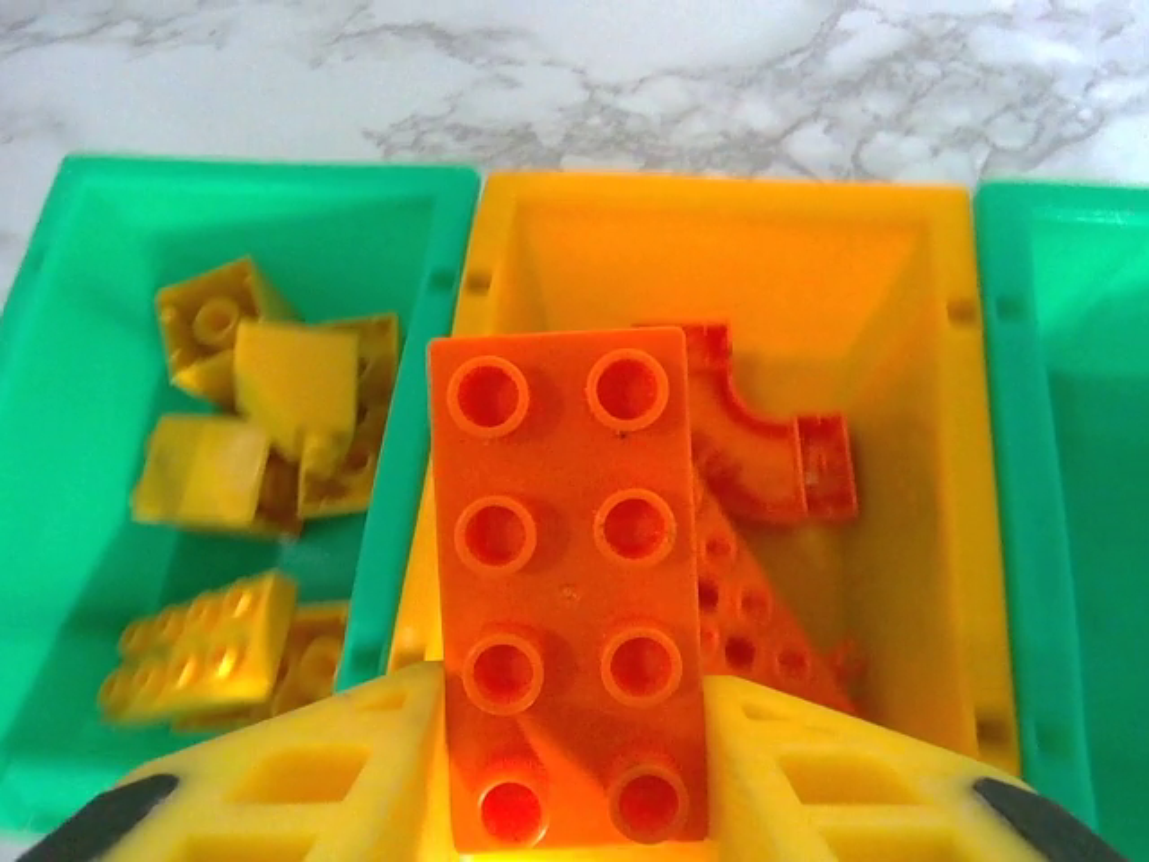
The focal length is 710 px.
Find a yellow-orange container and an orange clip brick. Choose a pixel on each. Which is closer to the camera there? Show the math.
Yellow-orange container: at (844, 286), depth ≈ 19.4 cm
Orange clip brick: at (577, 735), depth ≈ 8.3 cm
Compare the depths: 8.3 < 19.4
Closer: orange clip brick
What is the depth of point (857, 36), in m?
0.28
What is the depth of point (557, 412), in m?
0.08
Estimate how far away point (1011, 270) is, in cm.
15.8
